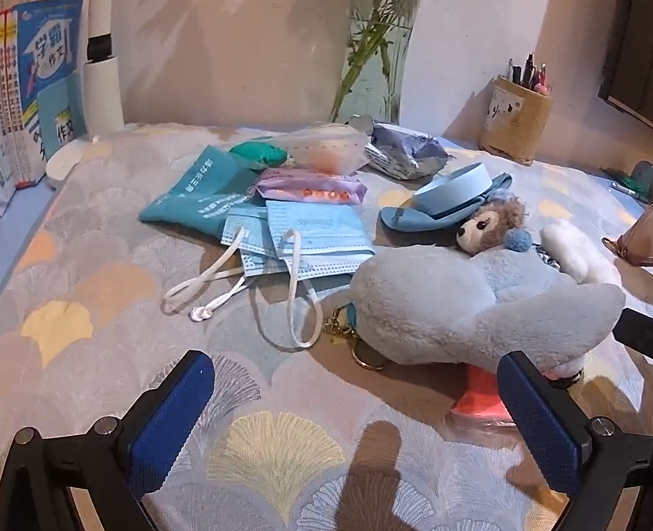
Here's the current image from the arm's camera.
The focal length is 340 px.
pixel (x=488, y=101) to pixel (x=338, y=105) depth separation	75 mm.
